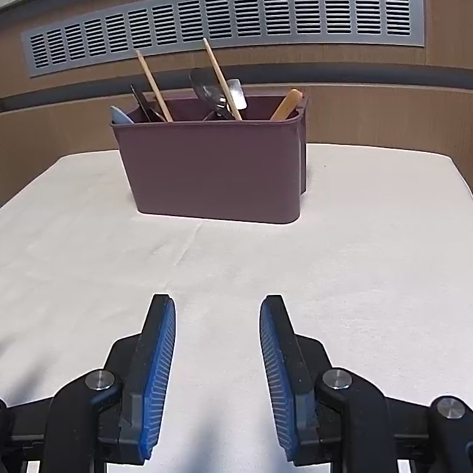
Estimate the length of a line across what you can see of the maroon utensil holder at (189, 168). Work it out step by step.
True size ≈ 18.1 cm
Opposite edges: (120, 155), (305, 159)
Apparent size = √((305 − 120)² + (159 − 155)²) = 185 px
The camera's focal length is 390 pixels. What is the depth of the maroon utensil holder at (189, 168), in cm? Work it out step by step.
Depth = focal length × true size / apparent size = 390 × 18.1 / 185 = 38.2 cm
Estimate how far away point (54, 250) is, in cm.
37.1
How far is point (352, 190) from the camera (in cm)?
39.5
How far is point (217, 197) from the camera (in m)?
0.368
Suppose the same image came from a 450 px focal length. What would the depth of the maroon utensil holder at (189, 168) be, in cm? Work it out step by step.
Depth = focal length × true size / apparent size = 450 × 18.1 / 185 = 44.0 cm
